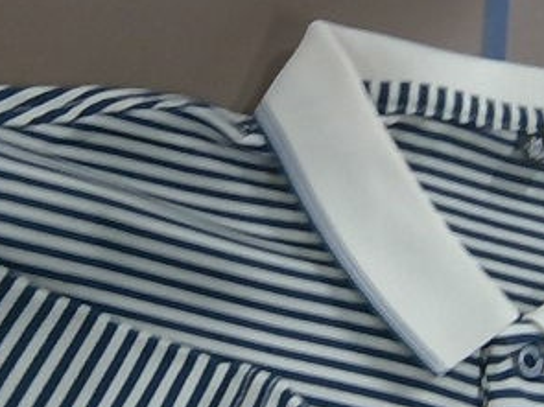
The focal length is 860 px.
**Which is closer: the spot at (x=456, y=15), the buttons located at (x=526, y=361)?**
buttons located at (x=526, y=361)

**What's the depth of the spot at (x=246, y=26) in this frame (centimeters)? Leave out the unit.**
29.3

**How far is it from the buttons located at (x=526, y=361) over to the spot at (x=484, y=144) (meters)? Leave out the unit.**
0.075

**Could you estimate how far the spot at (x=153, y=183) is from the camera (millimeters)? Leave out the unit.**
261

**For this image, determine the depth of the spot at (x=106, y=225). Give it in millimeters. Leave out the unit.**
248

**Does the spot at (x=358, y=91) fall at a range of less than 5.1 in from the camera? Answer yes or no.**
no

